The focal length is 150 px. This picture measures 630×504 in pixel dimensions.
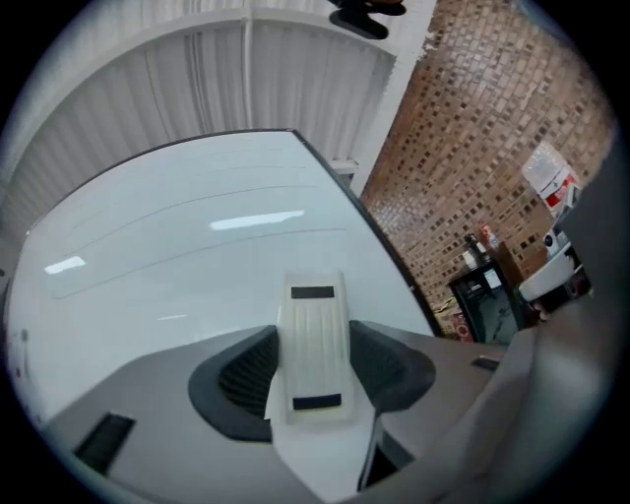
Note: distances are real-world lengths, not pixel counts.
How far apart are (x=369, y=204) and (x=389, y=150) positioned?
92.0cm

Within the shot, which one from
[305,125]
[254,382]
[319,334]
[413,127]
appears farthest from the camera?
[305,125]

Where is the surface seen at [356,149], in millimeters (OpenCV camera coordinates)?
(687, -1675, 2154)

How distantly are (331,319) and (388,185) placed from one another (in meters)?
2.169

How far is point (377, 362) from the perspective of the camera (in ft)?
0.213

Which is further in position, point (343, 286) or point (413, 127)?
point (413, 127)

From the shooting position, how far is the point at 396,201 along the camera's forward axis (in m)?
1.780

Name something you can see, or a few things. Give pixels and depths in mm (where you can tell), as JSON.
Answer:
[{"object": "eraser", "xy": [316, 339], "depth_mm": 95}, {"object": "whiteboard", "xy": [196, 257]}]

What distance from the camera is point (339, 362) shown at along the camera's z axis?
0.088 metres

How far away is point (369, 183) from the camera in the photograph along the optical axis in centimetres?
216.1

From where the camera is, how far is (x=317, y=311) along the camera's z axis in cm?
10.0

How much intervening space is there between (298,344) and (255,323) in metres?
0.065

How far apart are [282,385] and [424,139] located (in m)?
1.945

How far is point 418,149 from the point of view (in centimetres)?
120.8

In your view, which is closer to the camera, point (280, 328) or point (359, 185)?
point (280, 328)

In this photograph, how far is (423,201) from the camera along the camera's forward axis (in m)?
1.397

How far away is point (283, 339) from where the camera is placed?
94mm

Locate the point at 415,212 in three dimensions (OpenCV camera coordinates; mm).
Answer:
(1185, -444, 1537)
